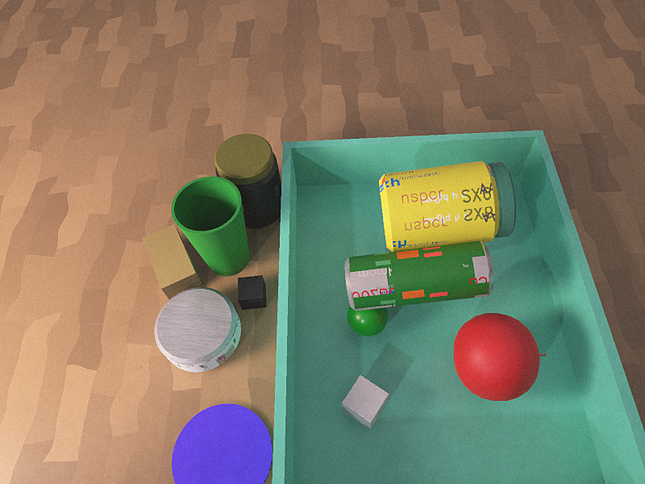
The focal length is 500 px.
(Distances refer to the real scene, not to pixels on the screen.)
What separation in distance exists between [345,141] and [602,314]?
0.318m

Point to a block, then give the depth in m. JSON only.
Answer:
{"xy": [171, 261], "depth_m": 0.550}

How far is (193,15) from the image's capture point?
0.843m

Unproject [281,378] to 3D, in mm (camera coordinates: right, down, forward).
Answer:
(-36, 120, 437)

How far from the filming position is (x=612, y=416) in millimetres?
431

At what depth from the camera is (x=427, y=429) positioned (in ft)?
1.567

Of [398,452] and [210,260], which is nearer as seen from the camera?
[398,452]

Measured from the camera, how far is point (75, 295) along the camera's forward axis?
575mm

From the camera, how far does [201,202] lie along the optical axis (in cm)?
53.7

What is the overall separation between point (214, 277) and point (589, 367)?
39.9 cm

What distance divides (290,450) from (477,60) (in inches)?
24.00

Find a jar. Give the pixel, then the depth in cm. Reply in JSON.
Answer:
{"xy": [447, 205], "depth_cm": 45.7}

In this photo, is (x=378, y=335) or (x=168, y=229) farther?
(x=168, y=229)

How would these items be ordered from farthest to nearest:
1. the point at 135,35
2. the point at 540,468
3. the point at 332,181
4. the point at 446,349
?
the point at 135,35 → the point at 332,181 → the point at 446,349 → the point at 540,468

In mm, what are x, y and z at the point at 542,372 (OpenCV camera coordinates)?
(221, 131, 501)

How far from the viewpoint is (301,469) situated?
18.29 inches

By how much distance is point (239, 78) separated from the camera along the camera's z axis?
0.755m

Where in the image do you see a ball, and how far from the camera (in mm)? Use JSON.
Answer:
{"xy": [368, 321], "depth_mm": 497}

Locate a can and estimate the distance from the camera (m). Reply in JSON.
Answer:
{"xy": [197, 329], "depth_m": 0.508}

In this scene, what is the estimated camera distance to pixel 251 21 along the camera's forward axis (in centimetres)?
82.7

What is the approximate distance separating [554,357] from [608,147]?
31.3 cm
